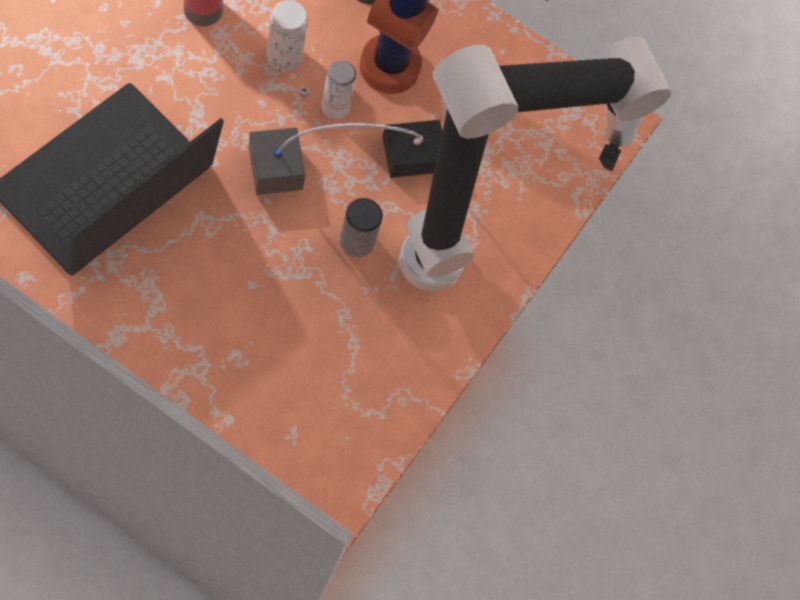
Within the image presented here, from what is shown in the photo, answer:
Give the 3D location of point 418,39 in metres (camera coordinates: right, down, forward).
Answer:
(0.034, -0.472, 2.734)

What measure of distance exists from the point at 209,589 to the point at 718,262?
1440 mm

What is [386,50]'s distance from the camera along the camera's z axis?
110.33 inches

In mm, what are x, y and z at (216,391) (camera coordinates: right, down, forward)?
(-320, 160, 2633)

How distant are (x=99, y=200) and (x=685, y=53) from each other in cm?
174.2

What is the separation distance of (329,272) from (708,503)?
3.833ft

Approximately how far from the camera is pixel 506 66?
2.18m

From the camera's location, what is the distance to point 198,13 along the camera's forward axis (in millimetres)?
2854

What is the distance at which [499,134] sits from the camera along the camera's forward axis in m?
2.90

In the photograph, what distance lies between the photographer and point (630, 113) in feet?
7.79

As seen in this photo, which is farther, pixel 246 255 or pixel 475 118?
pixel 246 255

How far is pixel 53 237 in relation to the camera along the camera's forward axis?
2684mm

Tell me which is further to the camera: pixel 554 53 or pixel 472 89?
pixel 554 53

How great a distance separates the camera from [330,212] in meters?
2.79

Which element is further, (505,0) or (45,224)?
(505,0)

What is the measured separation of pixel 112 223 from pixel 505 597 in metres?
1.25

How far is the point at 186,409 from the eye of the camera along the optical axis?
261.4 cm
